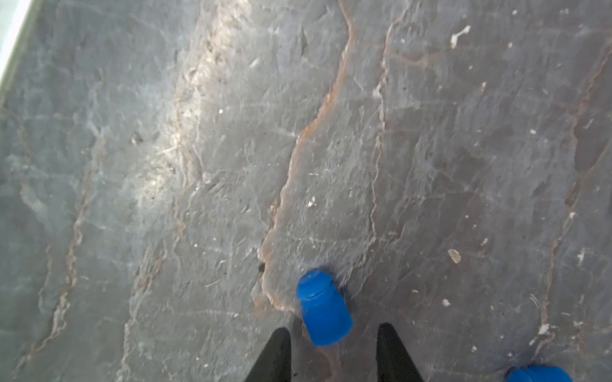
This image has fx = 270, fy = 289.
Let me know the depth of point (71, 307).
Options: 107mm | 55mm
107mm
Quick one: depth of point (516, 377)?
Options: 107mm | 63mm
107mm
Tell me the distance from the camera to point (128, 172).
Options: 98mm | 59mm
98mm
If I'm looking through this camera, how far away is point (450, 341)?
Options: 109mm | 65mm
109mm
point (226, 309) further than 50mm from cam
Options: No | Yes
Yes
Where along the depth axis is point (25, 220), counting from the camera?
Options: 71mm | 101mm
101mm
